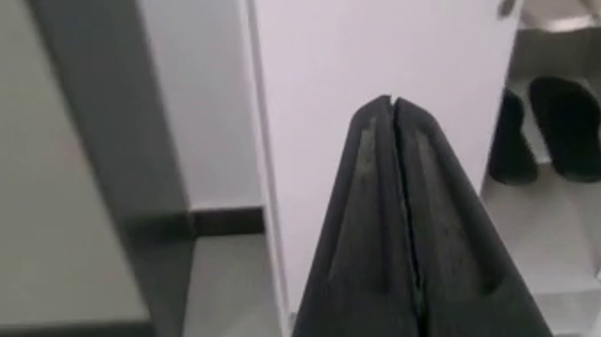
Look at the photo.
<question>Distance of the point at (458,62) relative to the point at (569,39)? Report lengths in meters. No need to be exact.</question>
<answer>Approx. 0.37 metres</answer>
<question>Distance of the point at (206,23) relative to the point at (100,274)? Report lengths in meters. No need to be exact.</question>
<answer>Approx. 0.35 metres</answer>
<question>Distance of the point at (132,313) relative to the point at (562,125)? Report lengths in meters. No need to be exact.</question>
<answer>Approx. 0.62 metres</answer>
<question>How much more distant than the point at (458,62) is the point at (569,39)? Report lengths in meters. No need to be exact.</question>
<answer>Approx. 0.27 metres</answer>
<question>how far away is the point at (562,125) from the camera in this shot
Report lengths in meters. No need to be exact.</question>
<answer>Approx. 0.72 metres</answer>
<question>Report the depth value at the point at (100,274). Report lengths in meters. No need to be exact.</question>
<answer>Approx. 0.73 metres</answer>
